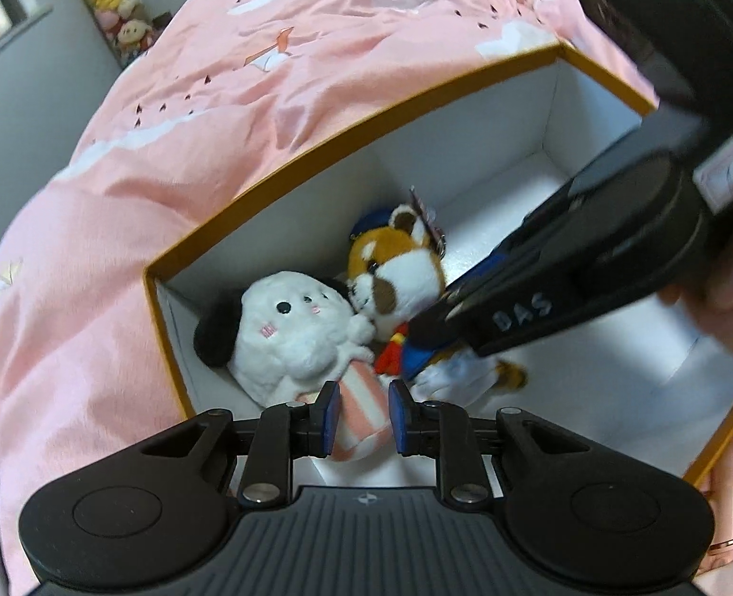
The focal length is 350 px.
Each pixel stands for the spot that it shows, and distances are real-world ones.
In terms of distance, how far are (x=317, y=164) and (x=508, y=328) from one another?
0.124m

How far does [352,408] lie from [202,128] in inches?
10.99

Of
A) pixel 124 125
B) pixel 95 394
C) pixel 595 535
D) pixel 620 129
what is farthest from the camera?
pixel 124 125

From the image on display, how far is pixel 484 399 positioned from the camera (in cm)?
21.1

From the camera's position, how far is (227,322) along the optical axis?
0.172 metres

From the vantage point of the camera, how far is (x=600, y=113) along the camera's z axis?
0.589 ft

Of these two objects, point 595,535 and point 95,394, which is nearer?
point 595,535

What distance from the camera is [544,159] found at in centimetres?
26.3

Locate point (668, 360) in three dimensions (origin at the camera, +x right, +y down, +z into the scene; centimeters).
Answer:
(22.3, 4.4, 18.9)

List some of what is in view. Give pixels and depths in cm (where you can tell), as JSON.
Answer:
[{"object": "box", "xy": [345, 135], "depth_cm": 16.4}, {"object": "pink bedspread", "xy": [184, 111]}]

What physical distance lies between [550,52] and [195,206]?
29.9cm

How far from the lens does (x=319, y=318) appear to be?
7.36 inches

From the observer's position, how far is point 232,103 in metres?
0.334

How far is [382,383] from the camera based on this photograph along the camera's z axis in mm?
187

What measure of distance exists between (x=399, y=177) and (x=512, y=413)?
161 mm

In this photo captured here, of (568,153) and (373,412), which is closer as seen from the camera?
(373,412)

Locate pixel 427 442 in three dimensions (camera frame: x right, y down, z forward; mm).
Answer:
(18, 42, 97)

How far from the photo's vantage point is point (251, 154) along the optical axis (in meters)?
0.297
